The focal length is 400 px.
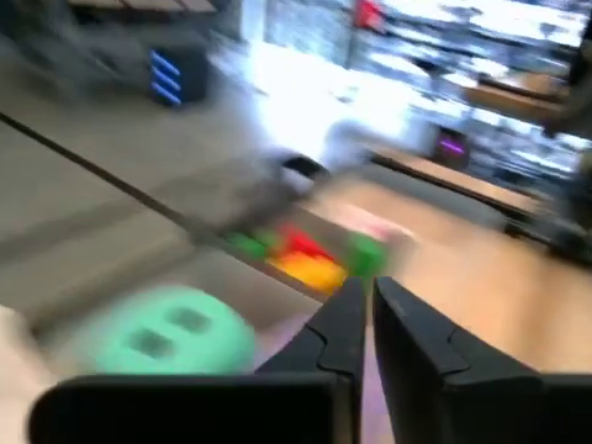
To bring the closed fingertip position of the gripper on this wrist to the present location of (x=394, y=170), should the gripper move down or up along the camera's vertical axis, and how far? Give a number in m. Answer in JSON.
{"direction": "up", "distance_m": 0.115}

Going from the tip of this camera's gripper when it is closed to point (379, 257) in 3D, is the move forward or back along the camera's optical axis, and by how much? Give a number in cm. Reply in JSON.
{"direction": "forward", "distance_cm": 28.0}

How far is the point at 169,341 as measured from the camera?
25.2 cm

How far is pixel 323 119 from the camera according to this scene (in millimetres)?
3999

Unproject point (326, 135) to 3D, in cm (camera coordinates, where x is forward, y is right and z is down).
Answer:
(363.0, 28.4, -79.0)

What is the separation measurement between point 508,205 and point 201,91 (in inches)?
139.29

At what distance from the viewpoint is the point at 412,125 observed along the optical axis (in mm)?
3794

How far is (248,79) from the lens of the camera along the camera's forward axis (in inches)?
179.55

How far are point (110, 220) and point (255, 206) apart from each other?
6.152 feet

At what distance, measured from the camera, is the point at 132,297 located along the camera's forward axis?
33.2 cm

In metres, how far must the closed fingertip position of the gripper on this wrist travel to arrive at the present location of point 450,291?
0.386

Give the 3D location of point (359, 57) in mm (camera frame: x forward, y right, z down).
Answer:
(3997, 650, -1665)

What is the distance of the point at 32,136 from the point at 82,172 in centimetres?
73.7

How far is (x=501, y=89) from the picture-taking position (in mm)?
1737

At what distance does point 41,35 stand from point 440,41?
10.683 ft

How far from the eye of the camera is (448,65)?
354.9 centimetres

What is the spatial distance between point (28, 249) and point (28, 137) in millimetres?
1411

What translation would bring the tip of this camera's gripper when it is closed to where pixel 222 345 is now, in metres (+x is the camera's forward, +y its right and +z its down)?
(0.144, -0.066, 0.057)

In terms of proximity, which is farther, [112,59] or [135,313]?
[112,59]

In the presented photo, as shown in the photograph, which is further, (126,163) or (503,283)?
(126,163)

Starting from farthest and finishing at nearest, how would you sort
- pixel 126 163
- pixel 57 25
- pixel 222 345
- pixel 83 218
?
pixel 57 25 → pixel 126 163 → pixel 83 218 → pixel 222 345

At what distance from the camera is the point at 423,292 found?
1.472 feet

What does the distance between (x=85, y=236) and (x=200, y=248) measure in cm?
186.5

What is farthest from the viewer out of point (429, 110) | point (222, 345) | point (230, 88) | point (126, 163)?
point (230, 88)

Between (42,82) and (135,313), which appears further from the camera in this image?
(42,82)

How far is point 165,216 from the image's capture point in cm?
221.0

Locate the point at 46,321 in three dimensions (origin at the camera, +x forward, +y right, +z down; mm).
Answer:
(316, -186, 75)
